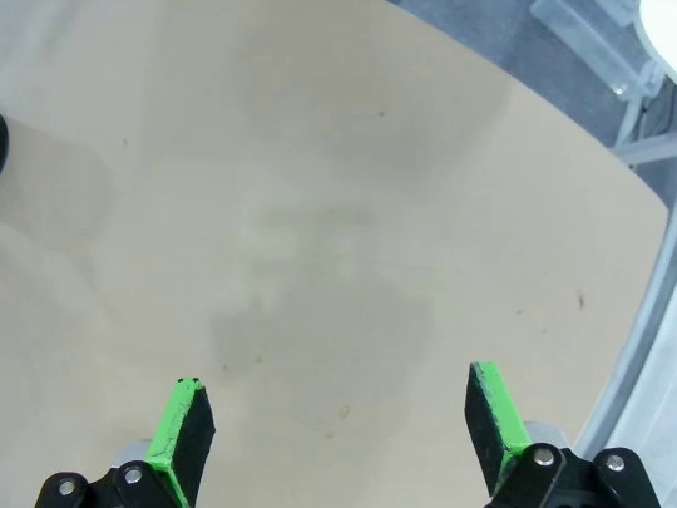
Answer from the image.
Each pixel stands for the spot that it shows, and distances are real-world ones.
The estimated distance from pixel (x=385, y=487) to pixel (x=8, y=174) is 0.40 meters.
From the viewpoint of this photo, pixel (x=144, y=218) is 0.32 meters away.
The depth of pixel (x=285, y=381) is 0.33 meters.
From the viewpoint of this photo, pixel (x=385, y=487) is 0.34 meters away.
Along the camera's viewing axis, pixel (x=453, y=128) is 0.35 meters out.
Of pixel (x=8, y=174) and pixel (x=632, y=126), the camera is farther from pixel (x=632, y=126).
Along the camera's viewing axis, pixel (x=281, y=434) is 0.33 meters out.
